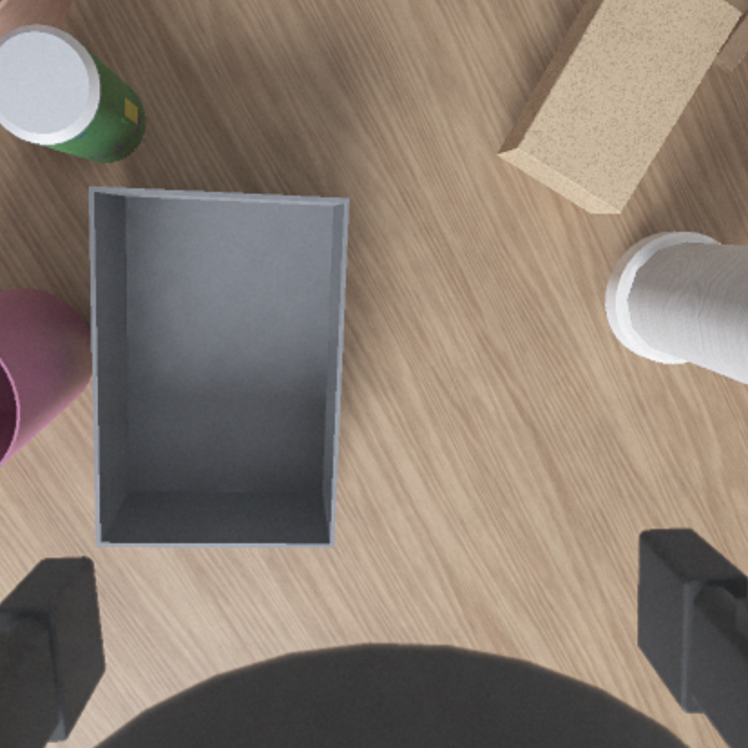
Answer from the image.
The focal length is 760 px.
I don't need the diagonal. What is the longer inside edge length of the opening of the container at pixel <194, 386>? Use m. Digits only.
0.199
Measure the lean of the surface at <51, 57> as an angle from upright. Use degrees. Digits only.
90
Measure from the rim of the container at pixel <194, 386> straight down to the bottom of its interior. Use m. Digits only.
0.086
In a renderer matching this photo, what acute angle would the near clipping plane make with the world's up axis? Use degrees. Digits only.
77
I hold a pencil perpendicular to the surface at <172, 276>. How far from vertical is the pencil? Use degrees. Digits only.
0
